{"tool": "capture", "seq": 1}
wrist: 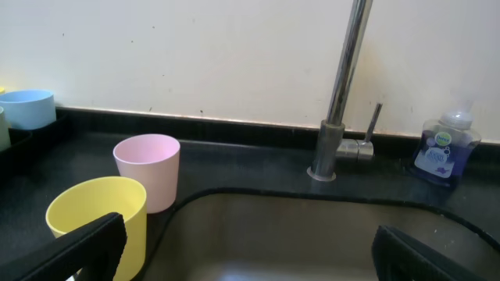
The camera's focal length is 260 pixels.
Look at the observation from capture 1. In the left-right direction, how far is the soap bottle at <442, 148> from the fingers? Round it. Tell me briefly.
It comes to 12 inches to the right.

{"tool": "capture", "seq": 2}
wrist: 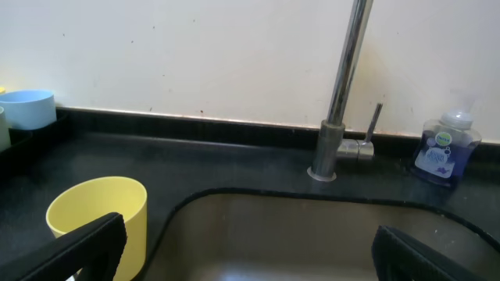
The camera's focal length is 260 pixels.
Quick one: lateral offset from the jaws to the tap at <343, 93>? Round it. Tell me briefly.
Just about 5 inches to the right.

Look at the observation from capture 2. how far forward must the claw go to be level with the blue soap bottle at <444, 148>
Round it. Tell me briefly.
I'd say 11 inches.

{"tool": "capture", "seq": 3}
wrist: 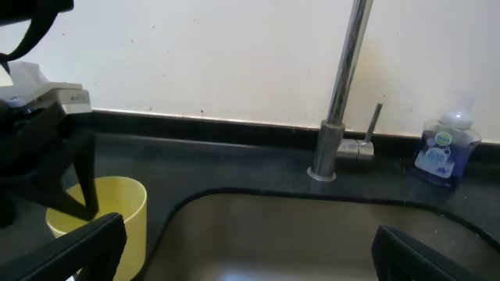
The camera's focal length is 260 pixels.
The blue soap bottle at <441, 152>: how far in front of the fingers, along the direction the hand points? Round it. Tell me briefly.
11 inches more.

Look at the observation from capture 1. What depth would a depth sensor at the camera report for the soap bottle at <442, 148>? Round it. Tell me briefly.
About 16 inches.

